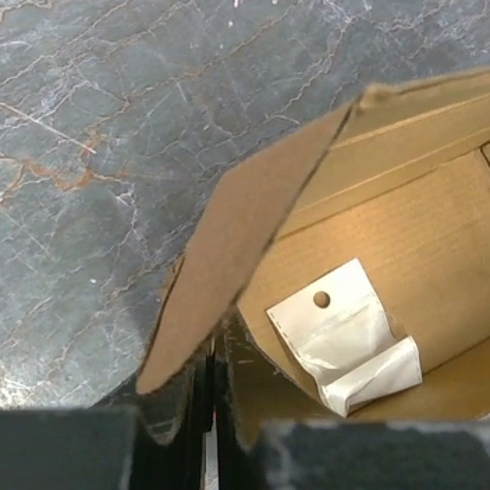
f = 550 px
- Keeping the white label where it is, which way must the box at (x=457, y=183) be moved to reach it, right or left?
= left
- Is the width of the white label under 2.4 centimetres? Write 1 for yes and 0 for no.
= 0
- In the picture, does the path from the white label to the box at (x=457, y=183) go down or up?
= up
